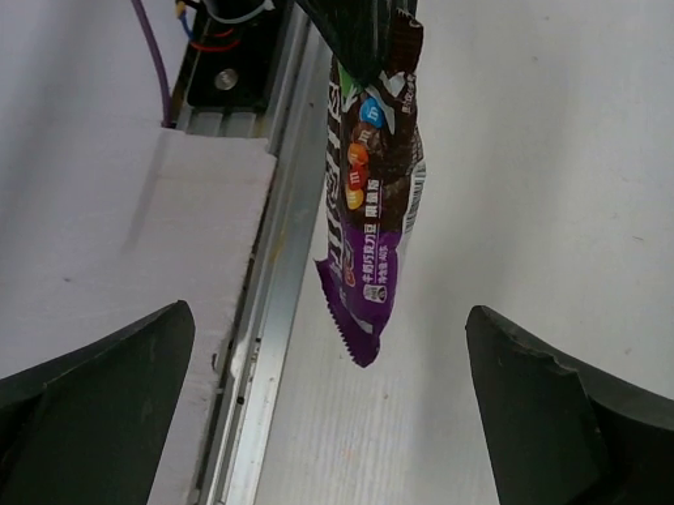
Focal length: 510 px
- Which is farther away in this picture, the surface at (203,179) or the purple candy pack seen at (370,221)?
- The surface at (203,179)
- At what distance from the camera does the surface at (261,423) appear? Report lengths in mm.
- 326 mm
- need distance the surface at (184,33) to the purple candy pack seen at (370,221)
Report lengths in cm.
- 37.4 cm
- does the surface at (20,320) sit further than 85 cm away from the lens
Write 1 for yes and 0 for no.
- 0
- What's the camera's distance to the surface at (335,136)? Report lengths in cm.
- 16.7 cm
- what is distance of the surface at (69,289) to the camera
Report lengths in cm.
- 40.2 cm
